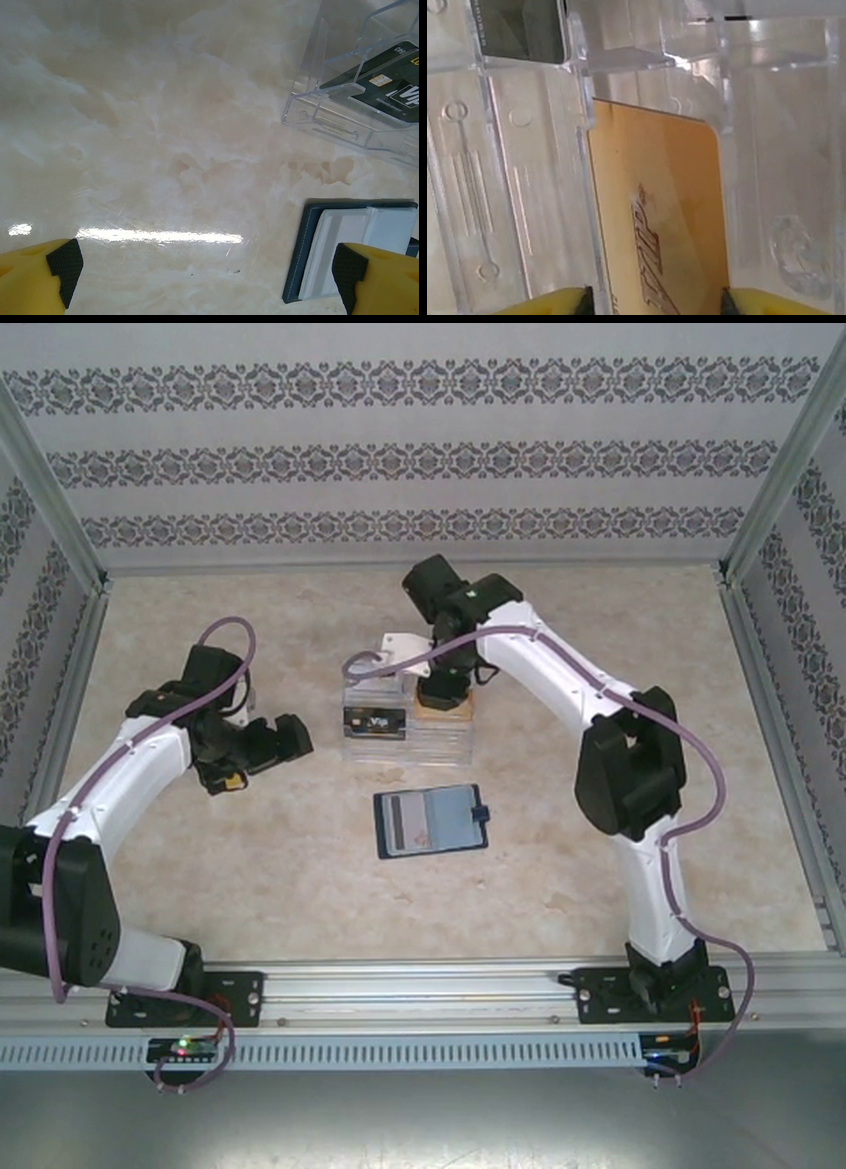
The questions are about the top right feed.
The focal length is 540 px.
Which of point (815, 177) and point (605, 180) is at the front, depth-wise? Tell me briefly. Point (605, 180) is closer.
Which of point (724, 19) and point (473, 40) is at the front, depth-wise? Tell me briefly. Point (724, 19) is closer.
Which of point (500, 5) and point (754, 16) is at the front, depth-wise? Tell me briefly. Point (754, 16) is closer.
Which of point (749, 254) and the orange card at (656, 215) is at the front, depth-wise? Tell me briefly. The orange card at (656, 215) is closer.
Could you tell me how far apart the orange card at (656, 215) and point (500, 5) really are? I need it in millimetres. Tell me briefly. 64mm
